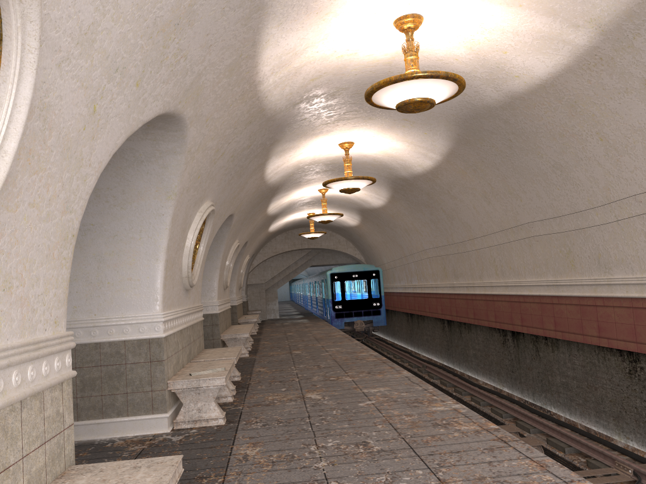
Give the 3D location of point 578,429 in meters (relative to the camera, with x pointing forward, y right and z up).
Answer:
(8.12, 3.71, -2.73)

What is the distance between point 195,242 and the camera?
7064 mm

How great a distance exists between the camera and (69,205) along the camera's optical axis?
3060 millimetres

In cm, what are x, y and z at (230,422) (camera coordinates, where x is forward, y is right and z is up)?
(599, -99, -193)

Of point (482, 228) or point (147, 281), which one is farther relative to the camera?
point (482, 228)

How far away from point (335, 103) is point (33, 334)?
5.95 m

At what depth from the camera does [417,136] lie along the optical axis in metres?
9.58

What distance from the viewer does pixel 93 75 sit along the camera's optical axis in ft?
9.35

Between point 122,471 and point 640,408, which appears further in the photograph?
point 640,408

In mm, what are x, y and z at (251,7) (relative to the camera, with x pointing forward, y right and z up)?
(4135, -529, 1737)

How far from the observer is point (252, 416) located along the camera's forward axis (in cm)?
622

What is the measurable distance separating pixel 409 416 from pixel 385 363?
3.74 metres

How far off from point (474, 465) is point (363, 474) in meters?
0.81

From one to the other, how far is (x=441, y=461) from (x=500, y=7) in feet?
13.6

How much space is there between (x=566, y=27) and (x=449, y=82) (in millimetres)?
1231

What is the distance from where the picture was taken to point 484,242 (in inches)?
441

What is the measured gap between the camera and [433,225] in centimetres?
1368

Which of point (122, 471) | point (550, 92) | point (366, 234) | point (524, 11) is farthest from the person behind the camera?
point (366, 234)

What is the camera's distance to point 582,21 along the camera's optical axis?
5162mm

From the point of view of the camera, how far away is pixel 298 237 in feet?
81.0

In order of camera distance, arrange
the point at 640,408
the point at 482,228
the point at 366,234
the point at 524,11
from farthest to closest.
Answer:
1. the point at 366,234
2. the point at 482,228
3. the point at 640,408
4. the point at 524,11

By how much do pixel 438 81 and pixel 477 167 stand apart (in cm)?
450
